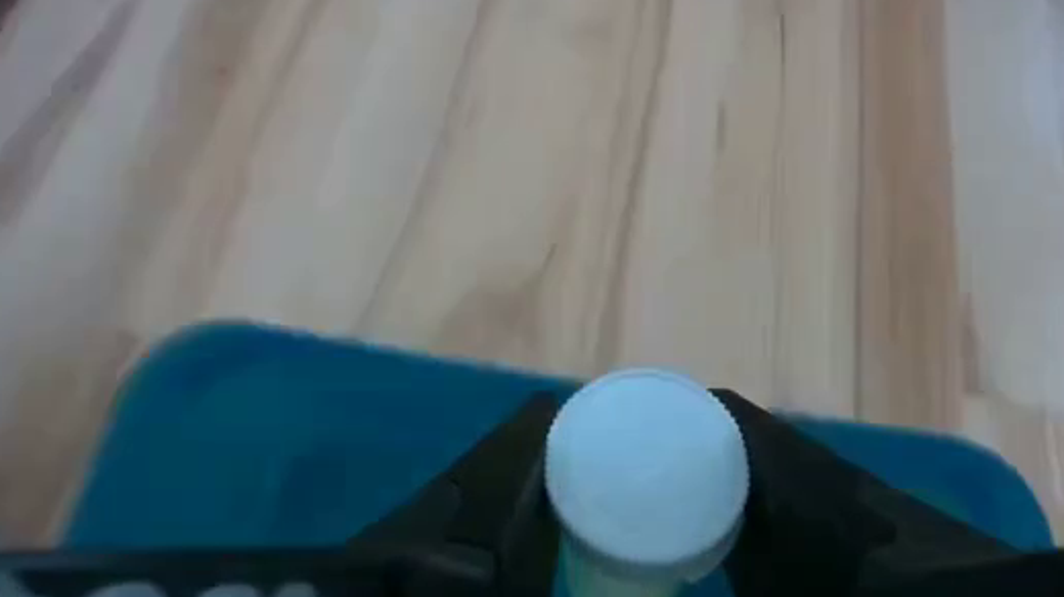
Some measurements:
Q1. Can I get the width of the white cap at (645, 471)?
A1. roughly 1.0 in

Q2. Report the depth value at the white cap at (645, 471).
A2. roughly 3.2 in

